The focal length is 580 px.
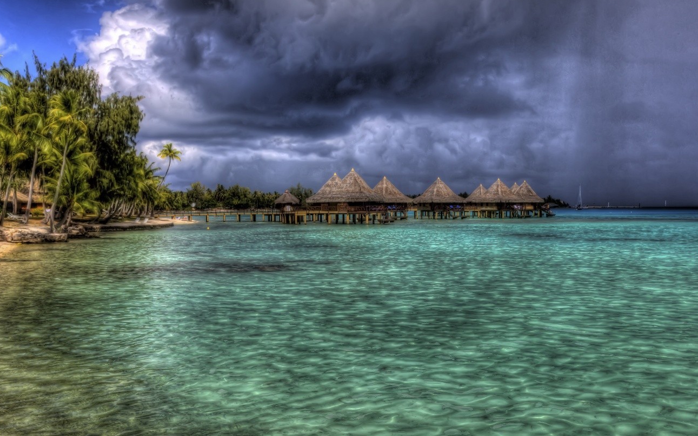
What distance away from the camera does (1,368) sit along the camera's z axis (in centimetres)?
716

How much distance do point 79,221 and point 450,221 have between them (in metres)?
38.1

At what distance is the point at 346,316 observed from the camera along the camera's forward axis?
34.8 ft

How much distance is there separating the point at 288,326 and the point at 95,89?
34.7 m

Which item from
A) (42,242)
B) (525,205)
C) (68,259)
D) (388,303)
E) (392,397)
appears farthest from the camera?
(525,205)

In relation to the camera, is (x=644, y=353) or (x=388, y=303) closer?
(x=644, y=353)

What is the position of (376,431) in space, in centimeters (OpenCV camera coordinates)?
(25, 189, 506)

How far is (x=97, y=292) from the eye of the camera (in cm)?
1355

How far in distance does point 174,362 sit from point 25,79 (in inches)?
1389

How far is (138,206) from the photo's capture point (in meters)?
77.6

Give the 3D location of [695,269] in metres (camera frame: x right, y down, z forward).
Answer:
(11.13, 1.66, 17.80)

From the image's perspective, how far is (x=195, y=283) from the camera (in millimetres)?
15106

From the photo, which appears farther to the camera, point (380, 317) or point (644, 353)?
point (380, 317)

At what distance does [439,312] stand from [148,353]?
17.3 ft

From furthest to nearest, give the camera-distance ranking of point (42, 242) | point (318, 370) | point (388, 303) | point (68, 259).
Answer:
1. point (42, 242)
2. point (68, 259)
3. point (388, 303)
4. point (318, 370)

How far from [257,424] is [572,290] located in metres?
10.2

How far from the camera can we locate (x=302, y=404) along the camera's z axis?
5.76 m

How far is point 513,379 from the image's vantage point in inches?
257

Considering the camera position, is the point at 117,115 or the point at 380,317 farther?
the point at 117,115

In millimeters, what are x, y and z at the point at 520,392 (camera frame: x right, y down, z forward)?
(1841, 1874, 6038)

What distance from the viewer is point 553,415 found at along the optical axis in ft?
17.5

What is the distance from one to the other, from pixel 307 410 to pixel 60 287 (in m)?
11.0

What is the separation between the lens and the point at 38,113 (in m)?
29.4
